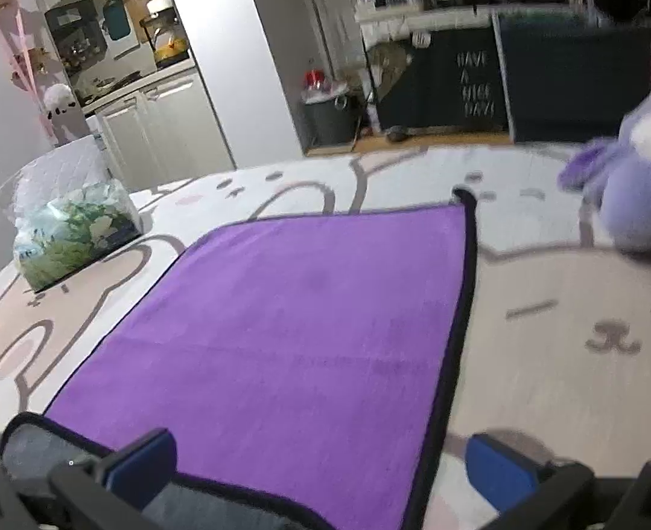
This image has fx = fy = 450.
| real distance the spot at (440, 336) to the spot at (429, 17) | 1.87 meters |
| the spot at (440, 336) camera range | 0.26 meters |
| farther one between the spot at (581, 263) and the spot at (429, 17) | the spot at (429, 17) |
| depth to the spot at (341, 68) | 2.34 meters |
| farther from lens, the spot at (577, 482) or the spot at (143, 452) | the spot at (143, 452) |
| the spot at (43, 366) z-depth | 0.36 meters |
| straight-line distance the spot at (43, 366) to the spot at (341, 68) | 2.34 meters |
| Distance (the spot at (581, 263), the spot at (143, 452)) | 0.30 meters |
